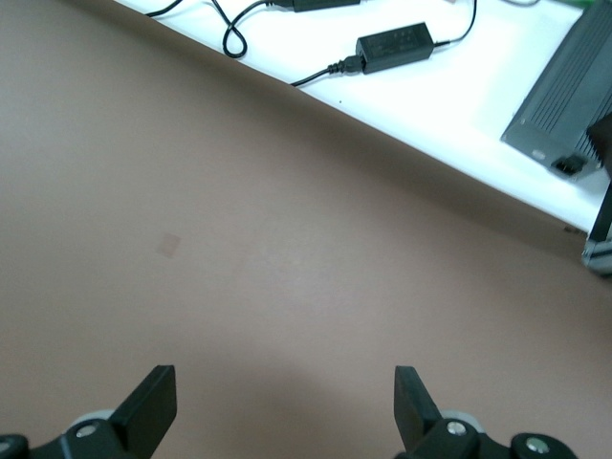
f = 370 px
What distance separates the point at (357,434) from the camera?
Roughly 17.1 in.
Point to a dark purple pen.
No dark purple pen in view, so I can't say.
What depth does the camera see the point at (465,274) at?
The depth is 18.6 in.
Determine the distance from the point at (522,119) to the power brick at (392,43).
Roughly 8.1 in.
